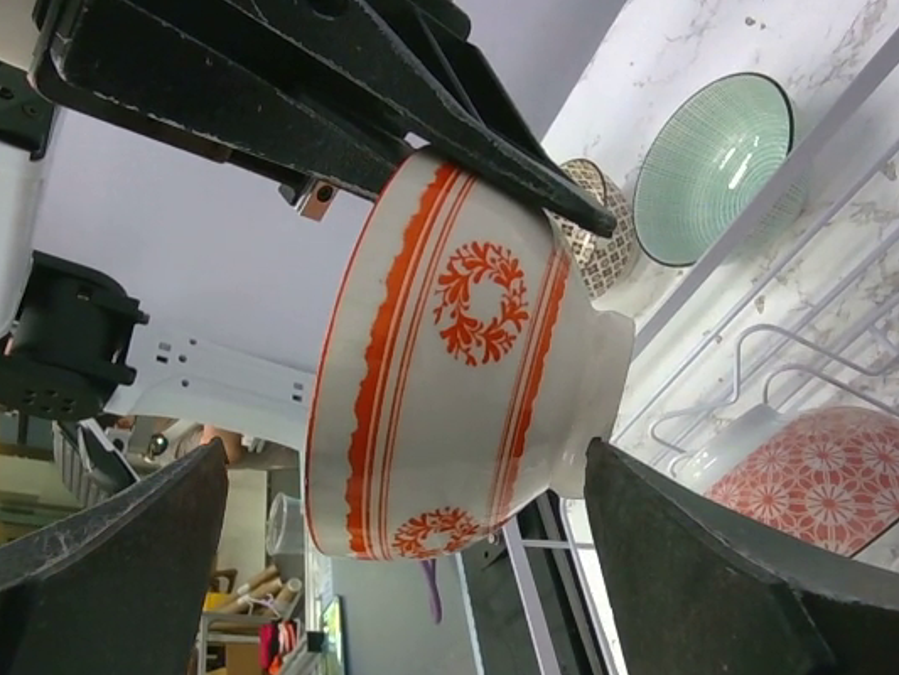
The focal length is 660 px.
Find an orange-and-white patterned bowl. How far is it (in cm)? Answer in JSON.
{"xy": [471, 380], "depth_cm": 13.9}
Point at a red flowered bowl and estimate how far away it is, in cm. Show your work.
Position in the image: (845, 469)
Opposite edges: (789, 422), (881, 534)
Span in pixels = sqrt((881 - 789)^2 + (534 - 422)^2) = 145 px
True span ≈ 4.9 cm
Depth = focal length * true span / span in pixels = 660 * 4.9 / 145 = 22.3 cm
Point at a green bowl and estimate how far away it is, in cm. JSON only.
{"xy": [714, 154], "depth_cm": 41.4}
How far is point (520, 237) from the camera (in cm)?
14.5
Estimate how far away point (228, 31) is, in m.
0.139
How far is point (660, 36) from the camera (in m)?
0.533
